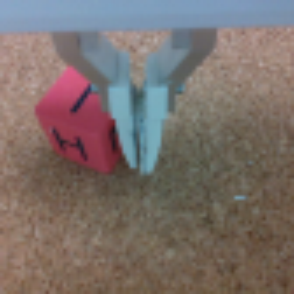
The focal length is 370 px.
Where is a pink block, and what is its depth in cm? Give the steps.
Location: (71, 117)
Edge pixels: (53, 86), (105, 168)
Span in pixels = sqrt((105 - 53)^2 + (168 - 86)^2) = 97 px
Physical span ≈ 4.6 cm
Distance from the camera = focal length * physical span / span in pixels = 370 * 4.6 / 97 = 17.5 cm
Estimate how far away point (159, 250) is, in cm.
16.7
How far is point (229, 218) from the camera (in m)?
0.17
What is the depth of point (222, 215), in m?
0.17
